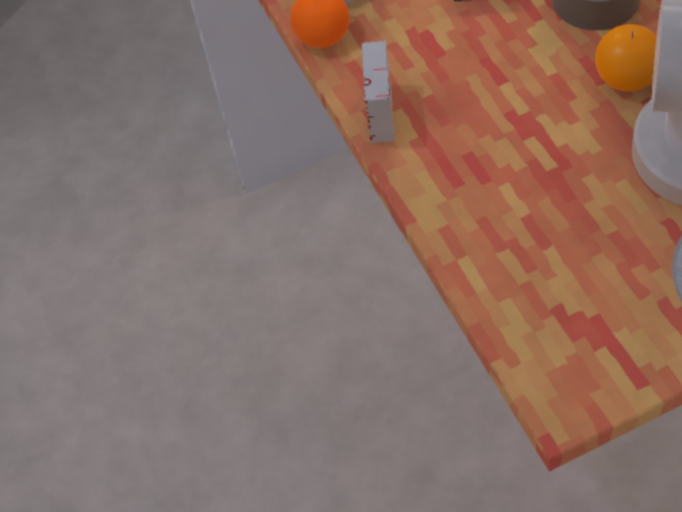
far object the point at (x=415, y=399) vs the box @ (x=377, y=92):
The point at (x=415, y=399)
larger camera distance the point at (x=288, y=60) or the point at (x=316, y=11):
The point at (x=288, y=60)
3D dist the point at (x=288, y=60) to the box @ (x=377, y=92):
0.93 m
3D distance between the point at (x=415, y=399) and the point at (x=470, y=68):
0.90 m
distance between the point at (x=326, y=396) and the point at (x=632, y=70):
1.05 m
